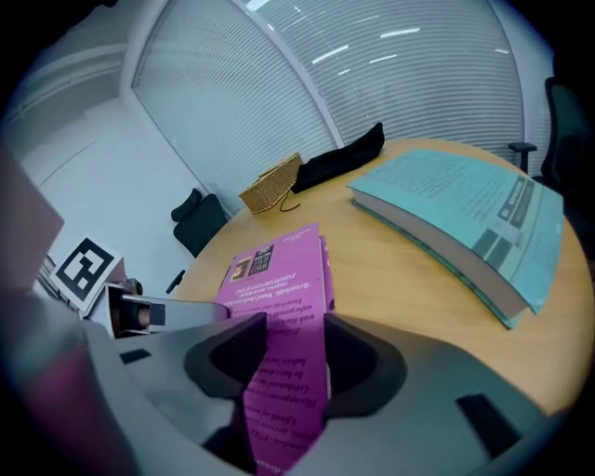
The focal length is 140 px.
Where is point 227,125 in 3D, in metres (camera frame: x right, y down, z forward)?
(-0.414, -0.677, 0.628)

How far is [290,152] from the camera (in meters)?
0.686

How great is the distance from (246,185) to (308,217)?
0.821m

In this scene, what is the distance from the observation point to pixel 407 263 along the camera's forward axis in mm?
114

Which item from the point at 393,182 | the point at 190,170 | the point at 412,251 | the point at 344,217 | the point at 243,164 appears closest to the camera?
the point at 412,251

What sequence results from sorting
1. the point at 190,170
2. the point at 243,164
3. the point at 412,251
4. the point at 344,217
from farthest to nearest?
the point at 190,170 → the point at 243,164 → the point at 344,217 → the point at 412,251

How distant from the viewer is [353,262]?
150mm

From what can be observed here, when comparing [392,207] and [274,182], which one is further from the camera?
[274,182]

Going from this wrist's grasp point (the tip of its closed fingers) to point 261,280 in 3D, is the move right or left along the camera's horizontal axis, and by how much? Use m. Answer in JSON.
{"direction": "left", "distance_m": 0.036}

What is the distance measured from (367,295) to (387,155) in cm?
38.7

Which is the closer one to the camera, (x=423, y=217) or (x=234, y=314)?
(x=423, y=217)

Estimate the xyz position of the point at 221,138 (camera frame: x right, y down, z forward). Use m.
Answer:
(-0.478, -0.638, 0.698)

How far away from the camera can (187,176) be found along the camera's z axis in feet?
3.100

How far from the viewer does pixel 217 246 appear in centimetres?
46.9

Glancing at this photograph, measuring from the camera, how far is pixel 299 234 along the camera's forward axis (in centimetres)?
18.8

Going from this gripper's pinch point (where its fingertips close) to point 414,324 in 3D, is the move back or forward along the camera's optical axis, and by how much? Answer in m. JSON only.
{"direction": "back", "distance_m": 0.027}

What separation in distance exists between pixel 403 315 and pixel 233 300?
0.535 feet

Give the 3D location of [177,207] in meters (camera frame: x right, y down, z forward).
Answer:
(-1.025, -0.283, 0.955)

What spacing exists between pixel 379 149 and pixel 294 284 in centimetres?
43.9

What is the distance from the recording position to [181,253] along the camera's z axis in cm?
101.2

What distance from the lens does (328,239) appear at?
0.199m

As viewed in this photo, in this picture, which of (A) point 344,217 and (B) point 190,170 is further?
(B) point 190,170

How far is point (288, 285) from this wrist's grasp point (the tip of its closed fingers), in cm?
2.1

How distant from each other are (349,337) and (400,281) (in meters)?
0.081

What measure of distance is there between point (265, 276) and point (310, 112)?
0.737 metres

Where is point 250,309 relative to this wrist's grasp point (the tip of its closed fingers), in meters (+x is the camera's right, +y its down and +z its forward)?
(-0.039, 0.012, 0.018)

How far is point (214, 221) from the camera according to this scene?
104.4cm
